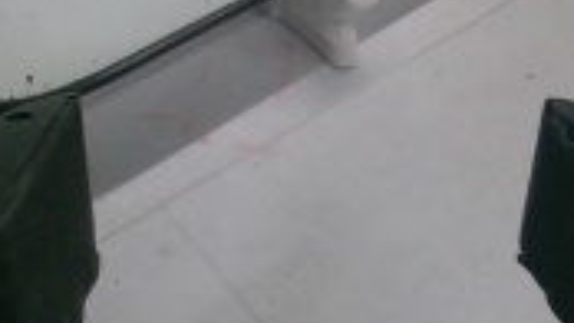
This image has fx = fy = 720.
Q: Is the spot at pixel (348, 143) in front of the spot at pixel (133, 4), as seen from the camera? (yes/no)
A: no
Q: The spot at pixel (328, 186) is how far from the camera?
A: 185 millimeters
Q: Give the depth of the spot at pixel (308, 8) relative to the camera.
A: 203 millimeters
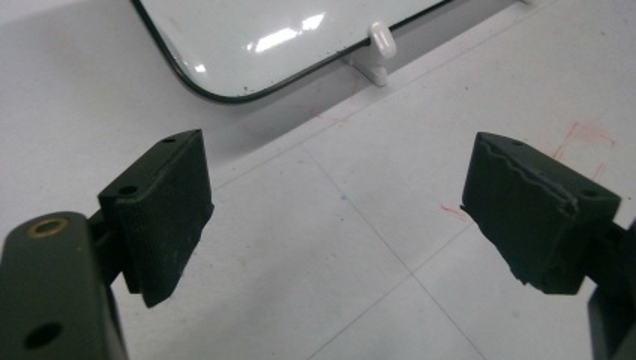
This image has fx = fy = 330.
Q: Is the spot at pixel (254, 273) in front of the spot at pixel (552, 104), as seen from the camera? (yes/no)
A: yes
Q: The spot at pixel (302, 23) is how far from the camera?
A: 174 millimeters
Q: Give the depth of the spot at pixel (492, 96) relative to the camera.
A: 215 millimeters
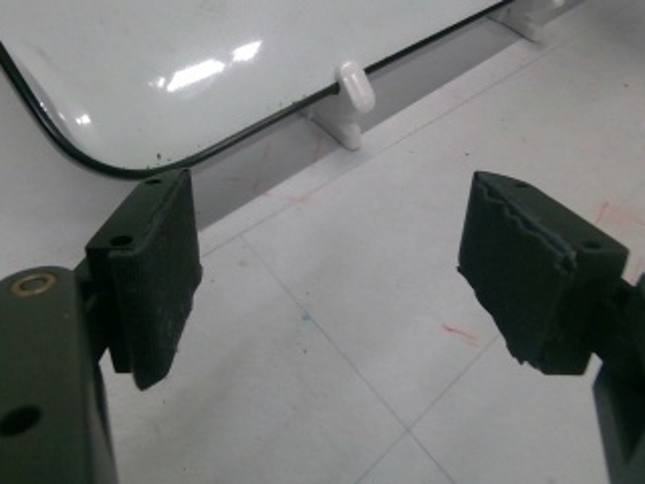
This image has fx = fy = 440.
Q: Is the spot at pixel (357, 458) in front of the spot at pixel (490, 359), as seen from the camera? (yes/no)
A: yes
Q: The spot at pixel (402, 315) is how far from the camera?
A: 164 millimeters
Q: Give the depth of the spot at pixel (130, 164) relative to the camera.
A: 139 millimeters
